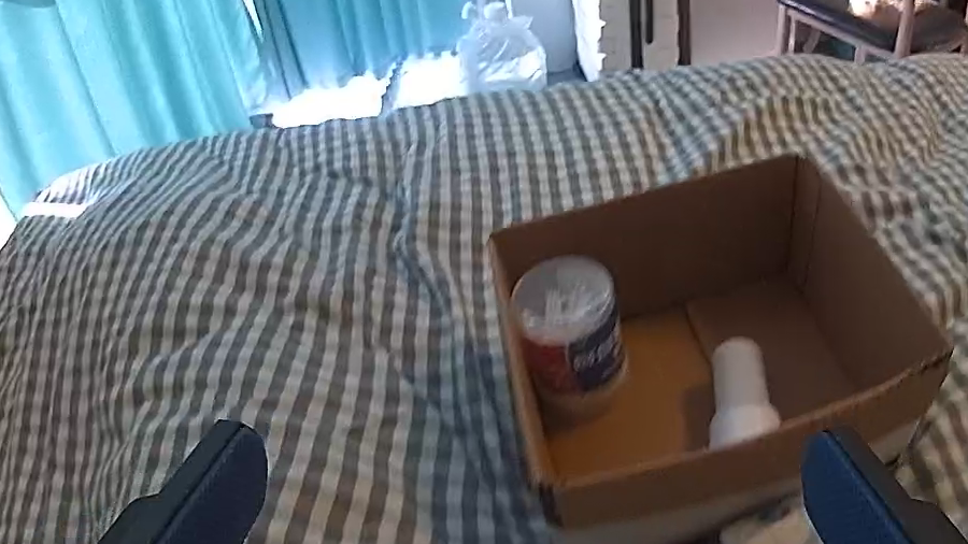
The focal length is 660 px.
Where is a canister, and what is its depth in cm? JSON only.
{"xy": [567, 334], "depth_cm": 37.1}
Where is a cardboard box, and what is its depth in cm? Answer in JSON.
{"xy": [871, 259], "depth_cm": 35.0}
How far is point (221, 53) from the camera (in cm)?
178.6
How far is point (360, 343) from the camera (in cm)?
46.3
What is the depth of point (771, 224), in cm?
45.0
